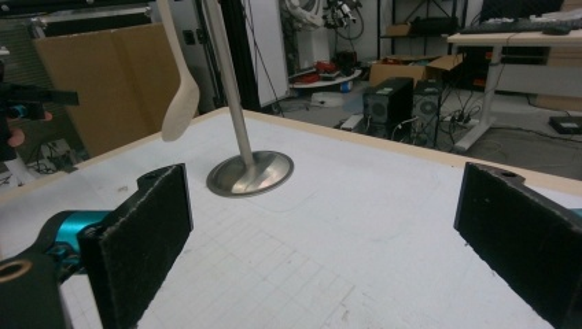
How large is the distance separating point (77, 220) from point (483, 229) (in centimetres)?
10.2

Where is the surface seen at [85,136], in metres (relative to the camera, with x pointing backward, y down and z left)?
(-1.756, -0.165, 1.214)

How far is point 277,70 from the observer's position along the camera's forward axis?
9.796ft

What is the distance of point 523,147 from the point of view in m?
1.648

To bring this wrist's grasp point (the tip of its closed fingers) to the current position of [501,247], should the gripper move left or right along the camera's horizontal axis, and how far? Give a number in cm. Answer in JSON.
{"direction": "right", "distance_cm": 4.4}

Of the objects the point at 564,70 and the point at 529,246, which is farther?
the point at 564,70

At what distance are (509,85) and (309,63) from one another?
2.290 m

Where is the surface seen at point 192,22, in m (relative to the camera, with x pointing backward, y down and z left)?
(-2.333, -1.114, 0.768)

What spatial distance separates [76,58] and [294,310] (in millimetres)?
1950

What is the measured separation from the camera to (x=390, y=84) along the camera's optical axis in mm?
2032

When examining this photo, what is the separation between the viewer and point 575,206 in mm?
328

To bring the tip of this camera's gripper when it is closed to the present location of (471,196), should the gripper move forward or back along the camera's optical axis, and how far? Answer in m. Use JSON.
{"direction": "back", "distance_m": 0.029}

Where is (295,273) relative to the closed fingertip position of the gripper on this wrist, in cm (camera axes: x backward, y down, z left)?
(-19.3, 10.6, 0.4)

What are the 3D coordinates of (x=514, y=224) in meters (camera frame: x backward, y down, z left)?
(-0.070, 0.014, -0.053)

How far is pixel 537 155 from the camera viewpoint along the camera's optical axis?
1.555m

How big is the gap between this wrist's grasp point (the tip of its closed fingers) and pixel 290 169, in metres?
0.382

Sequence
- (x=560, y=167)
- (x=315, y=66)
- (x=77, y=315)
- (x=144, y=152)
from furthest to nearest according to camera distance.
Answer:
(x=315, y=66)
(x=560, y=167)
(x=144, y=152)
(x=77, y=315)

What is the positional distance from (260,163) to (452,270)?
32.6cm

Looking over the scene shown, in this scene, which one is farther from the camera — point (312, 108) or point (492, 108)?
point (312, 108)

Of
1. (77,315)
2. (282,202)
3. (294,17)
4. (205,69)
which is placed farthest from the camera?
(294,17)

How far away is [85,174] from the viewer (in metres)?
0.612

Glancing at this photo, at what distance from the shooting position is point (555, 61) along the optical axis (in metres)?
1.519

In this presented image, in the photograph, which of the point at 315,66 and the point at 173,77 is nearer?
the point at 173,77

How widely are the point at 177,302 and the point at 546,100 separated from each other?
8.584 feet

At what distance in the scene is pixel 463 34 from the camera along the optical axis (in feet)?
4.839

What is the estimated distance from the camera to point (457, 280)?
270 millimetres

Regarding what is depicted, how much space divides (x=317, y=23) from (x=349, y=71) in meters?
0.665
